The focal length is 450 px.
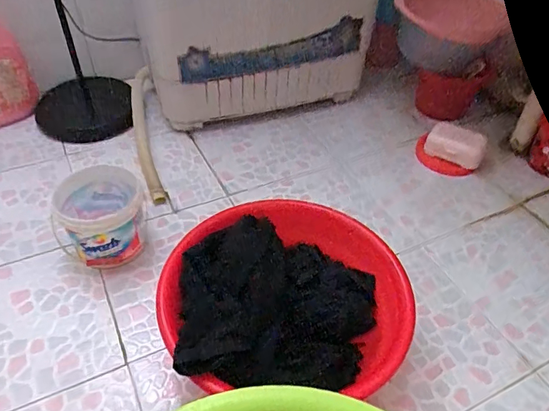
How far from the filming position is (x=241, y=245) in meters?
0.720

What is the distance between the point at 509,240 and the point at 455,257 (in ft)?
0.438

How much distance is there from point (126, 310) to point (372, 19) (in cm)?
86.6

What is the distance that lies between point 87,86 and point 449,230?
982mm

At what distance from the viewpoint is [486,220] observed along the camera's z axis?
974 millimetres

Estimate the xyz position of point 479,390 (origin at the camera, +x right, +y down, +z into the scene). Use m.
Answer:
(0.324, 0.292, 0.714)

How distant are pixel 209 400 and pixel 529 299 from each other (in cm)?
64.6

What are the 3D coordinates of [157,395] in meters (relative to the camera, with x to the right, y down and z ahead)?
(-0.180, 0.292, 0.694)

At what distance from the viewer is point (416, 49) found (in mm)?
1185

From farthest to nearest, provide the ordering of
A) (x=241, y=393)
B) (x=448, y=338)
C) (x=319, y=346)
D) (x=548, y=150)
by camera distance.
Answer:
1. (x=548, y=150)
2. (x=448, y=338)
3. (x=319, y=346)
4. (x=241, y=393)

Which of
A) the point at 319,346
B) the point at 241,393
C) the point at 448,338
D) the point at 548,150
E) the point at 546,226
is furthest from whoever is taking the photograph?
the point at 548,150

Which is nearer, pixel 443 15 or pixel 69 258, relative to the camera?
pixel 69 258

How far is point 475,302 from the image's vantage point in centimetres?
83.4

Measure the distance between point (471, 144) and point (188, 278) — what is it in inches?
30.67

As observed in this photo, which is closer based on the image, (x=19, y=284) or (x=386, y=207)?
(x=19, y=284)

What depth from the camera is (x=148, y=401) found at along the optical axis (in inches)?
27.08

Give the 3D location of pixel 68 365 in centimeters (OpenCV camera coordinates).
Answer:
(-32.5, 25.3, 71.3)

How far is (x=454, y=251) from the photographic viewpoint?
35.93 inches

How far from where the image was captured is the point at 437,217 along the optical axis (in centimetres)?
97.6

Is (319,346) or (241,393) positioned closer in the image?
(241,393)

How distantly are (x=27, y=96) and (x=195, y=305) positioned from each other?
0.722m

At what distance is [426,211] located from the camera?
991 millimetres

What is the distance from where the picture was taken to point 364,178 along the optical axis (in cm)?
107.5
